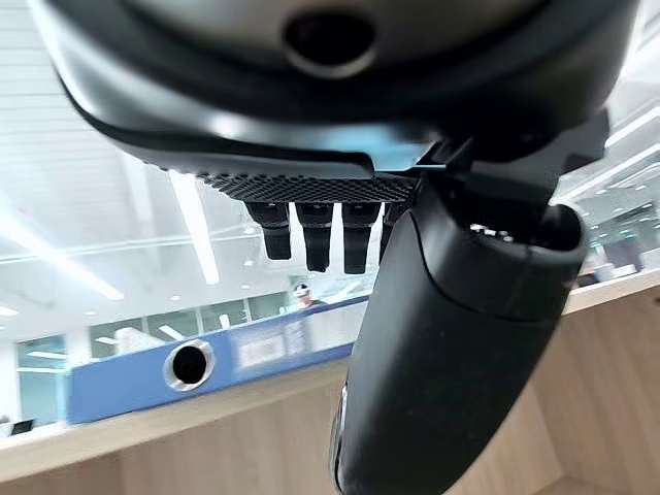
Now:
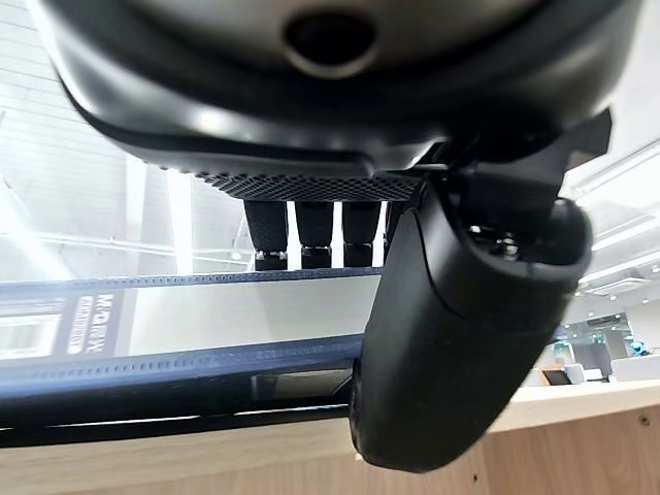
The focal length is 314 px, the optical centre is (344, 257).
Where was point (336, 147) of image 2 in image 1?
on the gripper
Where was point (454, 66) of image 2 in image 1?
on the gripper
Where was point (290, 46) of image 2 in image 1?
on the gripper
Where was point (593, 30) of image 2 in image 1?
on the gripper
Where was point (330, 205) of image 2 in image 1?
on the gripper
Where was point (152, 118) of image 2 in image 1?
on the gripper
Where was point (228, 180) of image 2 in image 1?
on the gripper
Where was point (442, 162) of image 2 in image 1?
on the gripper
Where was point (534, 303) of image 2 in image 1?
on the gripper
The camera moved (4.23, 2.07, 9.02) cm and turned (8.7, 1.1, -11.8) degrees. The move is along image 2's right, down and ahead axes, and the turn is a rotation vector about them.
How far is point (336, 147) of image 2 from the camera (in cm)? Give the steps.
In image 1: it moves with the camera, so can't triangulate
Depth ~ 5.8 cm
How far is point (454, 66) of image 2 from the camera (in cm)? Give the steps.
In image 1: it moves with the camera, so can't triangulate
Depth ~ 4.7 cm
